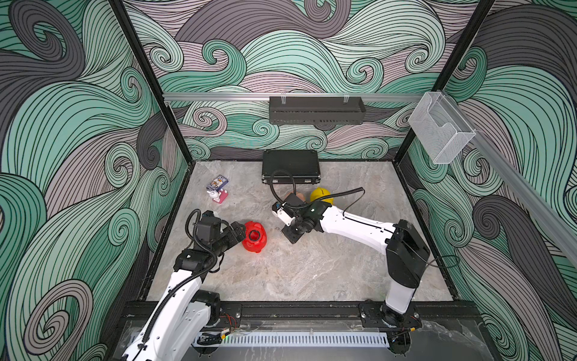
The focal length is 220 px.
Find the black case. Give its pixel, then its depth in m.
(289, 166), 1.145 m
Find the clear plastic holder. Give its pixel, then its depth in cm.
(439, 128), 80.6 cm
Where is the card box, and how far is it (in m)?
(220, 181), 1.122 m
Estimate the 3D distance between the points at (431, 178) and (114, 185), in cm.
127.9
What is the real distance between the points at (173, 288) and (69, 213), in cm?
36.2
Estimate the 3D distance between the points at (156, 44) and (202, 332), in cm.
104.1
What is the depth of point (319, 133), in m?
1.17
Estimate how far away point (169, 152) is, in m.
1.07
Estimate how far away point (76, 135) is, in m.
0.59
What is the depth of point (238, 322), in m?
0.73
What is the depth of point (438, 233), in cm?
95.8
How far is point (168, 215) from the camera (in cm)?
105.9
